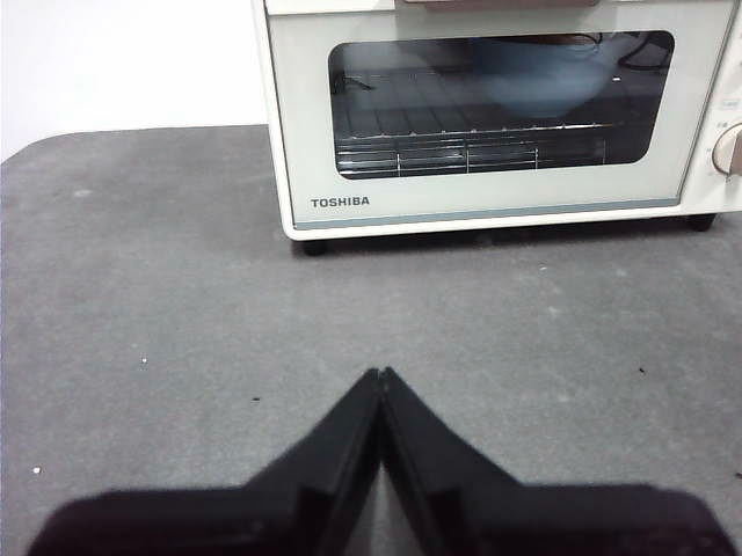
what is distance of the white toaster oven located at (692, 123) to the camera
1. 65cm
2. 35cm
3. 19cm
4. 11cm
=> 2
